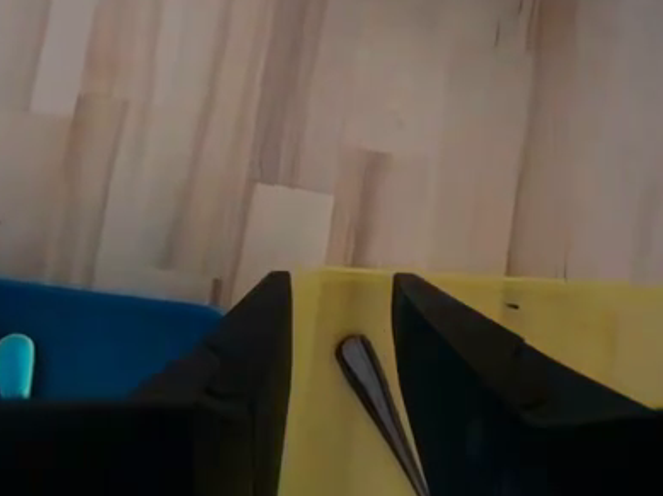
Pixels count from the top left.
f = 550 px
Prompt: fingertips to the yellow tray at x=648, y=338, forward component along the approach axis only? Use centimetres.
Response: 14.8

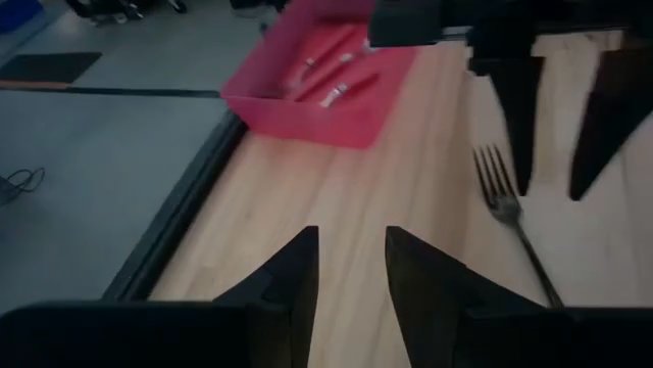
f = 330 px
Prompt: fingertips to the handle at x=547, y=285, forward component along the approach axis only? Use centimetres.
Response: 10.3

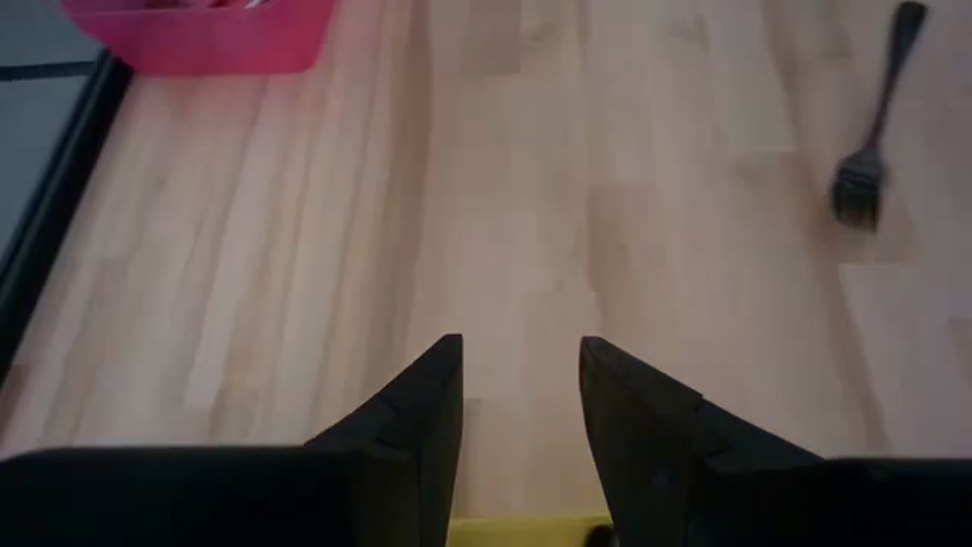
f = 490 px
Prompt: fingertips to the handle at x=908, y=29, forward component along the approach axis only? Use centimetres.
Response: 28.5

